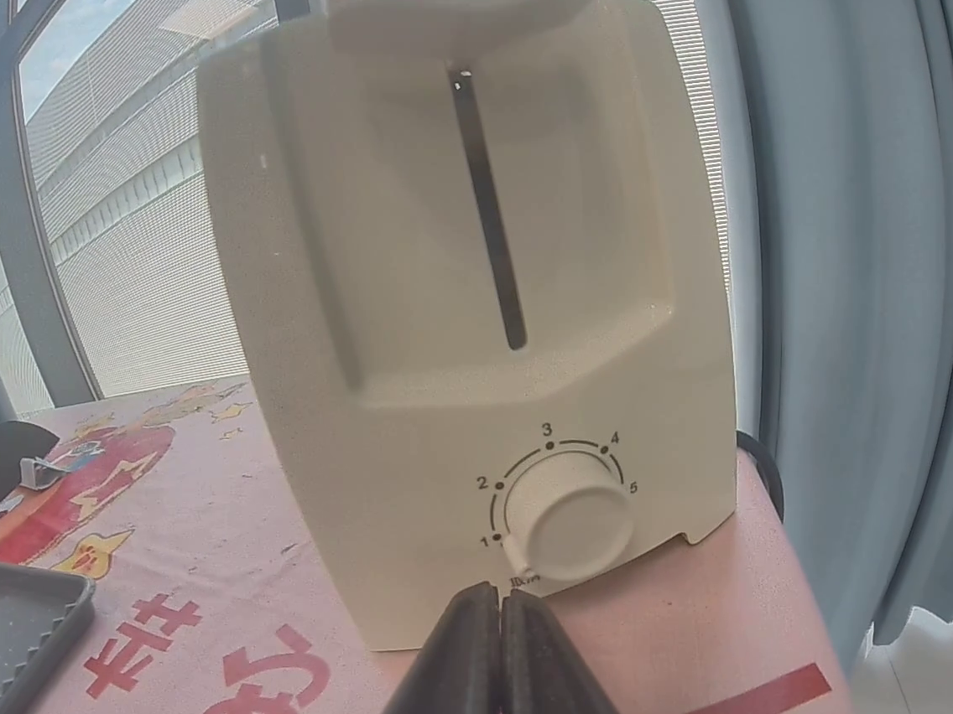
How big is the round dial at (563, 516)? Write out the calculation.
Real size ≈ 3.0 cm
Endpoints: (504, 515), (632, 518)
Size in pixels = √((632 − 504)² + (518 − 515)²) = 128 px
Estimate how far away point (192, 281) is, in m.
0.857
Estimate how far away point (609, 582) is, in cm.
12.5
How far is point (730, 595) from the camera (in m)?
0.109
